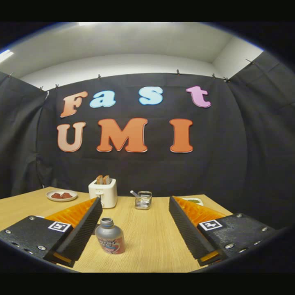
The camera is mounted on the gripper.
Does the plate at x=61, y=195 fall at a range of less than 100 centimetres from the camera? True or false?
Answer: True.
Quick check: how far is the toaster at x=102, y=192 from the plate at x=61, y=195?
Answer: 35.2 centimetres.
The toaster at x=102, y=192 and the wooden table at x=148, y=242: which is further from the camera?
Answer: The toaster.
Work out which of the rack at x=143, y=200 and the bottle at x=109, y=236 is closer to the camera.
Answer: The bottle.
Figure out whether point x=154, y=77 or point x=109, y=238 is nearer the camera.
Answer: Point x=109, y=238.
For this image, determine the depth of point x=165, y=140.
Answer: 91.4 centimetres.
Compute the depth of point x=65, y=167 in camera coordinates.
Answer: 92.6 centimetres.
